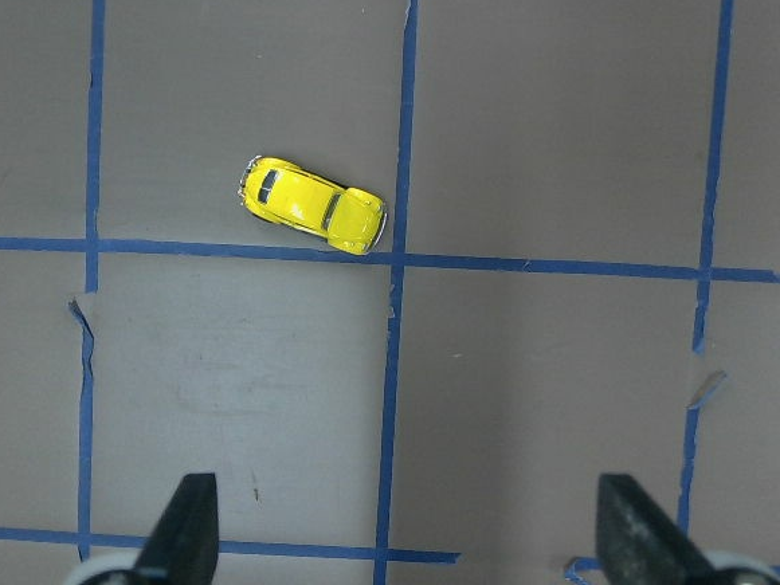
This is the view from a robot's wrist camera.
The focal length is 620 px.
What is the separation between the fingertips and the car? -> 0.318 meters
